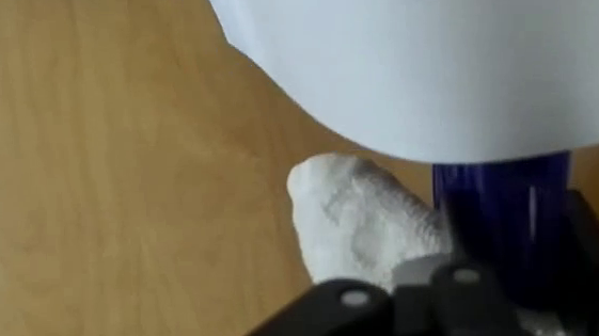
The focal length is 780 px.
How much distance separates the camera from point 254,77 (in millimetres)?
408

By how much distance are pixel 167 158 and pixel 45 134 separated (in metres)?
0.065

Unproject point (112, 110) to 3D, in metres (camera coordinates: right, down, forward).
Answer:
(-0.097, -0.031, 0.424)

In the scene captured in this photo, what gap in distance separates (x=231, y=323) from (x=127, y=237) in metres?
0.080

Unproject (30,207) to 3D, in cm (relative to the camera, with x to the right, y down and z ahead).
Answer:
(-14.8, 2.2, 45.4)

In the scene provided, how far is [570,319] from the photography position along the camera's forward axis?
14.1 cm

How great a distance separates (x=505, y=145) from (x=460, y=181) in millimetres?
33

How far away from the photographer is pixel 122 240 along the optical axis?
1.500 feet

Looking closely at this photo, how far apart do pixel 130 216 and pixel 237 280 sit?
70 millimetres

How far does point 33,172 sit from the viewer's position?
17.47 inches

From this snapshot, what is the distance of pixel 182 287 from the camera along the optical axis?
467 mm

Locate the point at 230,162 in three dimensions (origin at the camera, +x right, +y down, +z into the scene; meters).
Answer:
(-0.037, -0.003, 0.430)

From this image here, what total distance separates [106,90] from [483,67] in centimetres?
33.2

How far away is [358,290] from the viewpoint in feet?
0.392

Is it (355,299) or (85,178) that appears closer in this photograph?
(355,299)

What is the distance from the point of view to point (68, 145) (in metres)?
0.435

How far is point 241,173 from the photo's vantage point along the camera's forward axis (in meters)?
0.433

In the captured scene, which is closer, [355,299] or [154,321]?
[355,299]

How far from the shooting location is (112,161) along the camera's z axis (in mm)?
437

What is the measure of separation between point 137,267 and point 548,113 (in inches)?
14.86
